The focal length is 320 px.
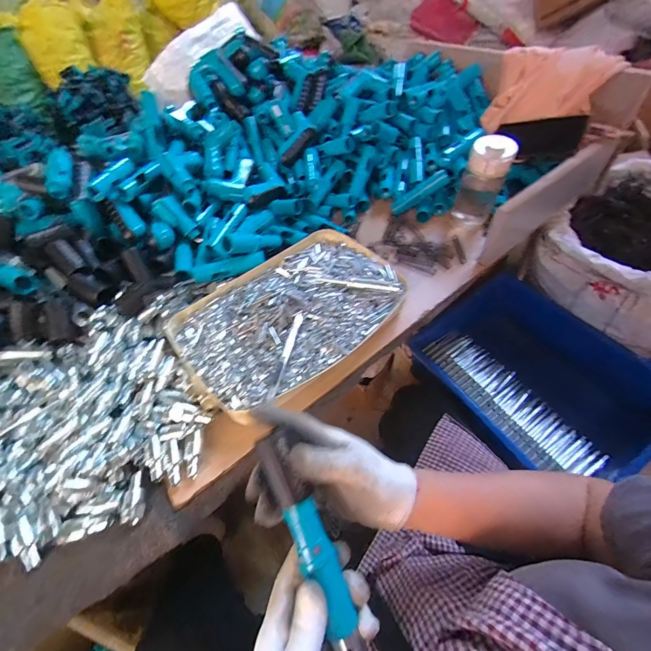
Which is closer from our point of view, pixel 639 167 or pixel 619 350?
pixel 619 350

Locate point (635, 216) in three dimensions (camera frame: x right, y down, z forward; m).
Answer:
(0.774, -0.273, 0.791)

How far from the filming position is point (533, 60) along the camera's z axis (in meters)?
0.637

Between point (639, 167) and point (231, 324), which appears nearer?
point (231, 324)

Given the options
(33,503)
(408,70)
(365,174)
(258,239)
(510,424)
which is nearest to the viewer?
(33,503)

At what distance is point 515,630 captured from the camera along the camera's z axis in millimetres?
208

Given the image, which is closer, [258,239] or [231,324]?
[231,324]

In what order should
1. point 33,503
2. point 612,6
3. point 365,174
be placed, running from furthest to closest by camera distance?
1. point 612,6
2. point 365,174
3. point 33,503

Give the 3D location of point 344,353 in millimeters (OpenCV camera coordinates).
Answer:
(26, 38, 424)

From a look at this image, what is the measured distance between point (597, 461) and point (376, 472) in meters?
0.585

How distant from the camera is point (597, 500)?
1.042 feet

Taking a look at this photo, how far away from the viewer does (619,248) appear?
0.788 metres

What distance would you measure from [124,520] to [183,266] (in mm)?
385

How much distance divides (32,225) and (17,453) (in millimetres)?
386

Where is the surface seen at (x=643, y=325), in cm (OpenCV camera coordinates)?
(60.0, 0.0, 59.7)

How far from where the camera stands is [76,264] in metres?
0.521

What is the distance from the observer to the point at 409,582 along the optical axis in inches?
14.33

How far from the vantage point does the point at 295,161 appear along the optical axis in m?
0.715

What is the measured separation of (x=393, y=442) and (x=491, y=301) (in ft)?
1.324

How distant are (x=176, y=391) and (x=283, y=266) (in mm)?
264

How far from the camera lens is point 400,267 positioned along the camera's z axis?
594mm

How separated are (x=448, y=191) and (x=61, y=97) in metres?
2.538

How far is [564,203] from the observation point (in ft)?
2.481
